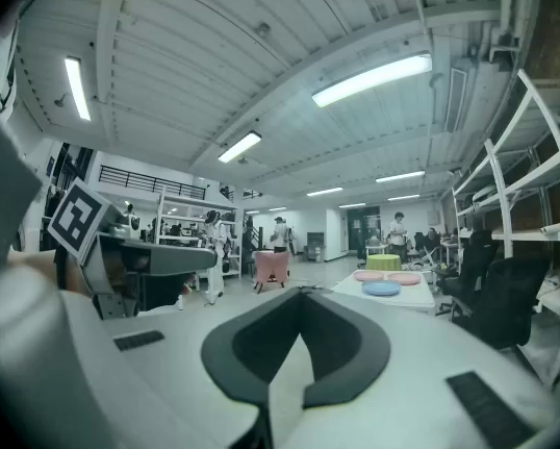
<question>Quick one: depth of pixel column 251, row 177?</question>
<answer>4.91 meters</answer>
<question>I want the one farther from the camera, pixel column 259, row 171 or pixel column 430, row 274.</question>
<answer>Pixel column 259, row 171</answer>
<question>Camera distance of pixel column 255, row 98?</question>
<answer>1.67 meters</answer>
<question>Tell me which of pixel column 163, row 193 and pixel column 197, row 299 sits nearer to the lens.</question>
<answer>Pixel column 197, row 299</answer>
